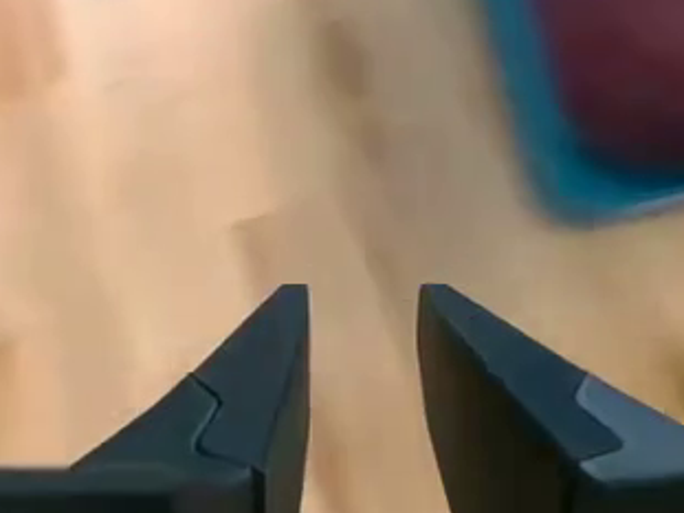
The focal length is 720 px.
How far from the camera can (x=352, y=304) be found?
253mm

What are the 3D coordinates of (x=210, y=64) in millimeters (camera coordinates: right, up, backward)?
(-52, 75, -273)

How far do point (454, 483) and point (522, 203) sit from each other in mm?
178

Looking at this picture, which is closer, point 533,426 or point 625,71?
point 533,426

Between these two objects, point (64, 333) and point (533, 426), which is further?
point (64, 333)

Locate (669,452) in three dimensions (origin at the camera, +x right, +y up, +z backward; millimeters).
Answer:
(28, -17, -63)

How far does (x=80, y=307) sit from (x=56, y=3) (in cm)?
12.6

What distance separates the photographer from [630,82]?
224 mm

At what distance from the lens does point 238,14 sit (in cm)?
27.7

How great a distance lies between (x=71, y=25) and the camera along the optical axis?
27.9 cm

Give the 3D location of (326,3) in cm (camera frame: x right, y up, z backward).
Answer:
(-0.6, 10.0, -27.7)

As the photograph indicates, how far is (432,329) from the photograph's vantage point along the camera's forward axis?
9.9 cm

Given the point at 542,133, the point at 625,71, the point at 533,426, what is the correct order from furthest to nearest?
the point at 542,133, the point at 625,71, the point at 533,426

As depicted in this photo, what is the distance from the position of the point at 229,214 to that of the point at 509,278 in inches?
4.01

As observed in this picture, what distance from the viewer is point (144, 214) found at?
0.262 m

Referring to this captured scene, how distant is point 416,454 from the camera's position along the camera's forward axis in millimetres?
242

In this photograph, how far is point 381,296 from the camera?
0.253 meters

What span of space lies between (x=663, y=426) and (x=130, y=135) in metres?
0.236

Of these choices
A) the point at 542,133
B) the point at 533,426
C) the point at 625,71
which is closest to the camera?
the point at 533,426

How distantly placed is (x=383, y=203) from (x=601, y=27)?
0.302 ft

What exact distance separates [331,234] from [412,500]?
9.3 centimetres

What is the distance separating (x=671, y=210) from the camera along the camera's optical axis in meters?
0.256
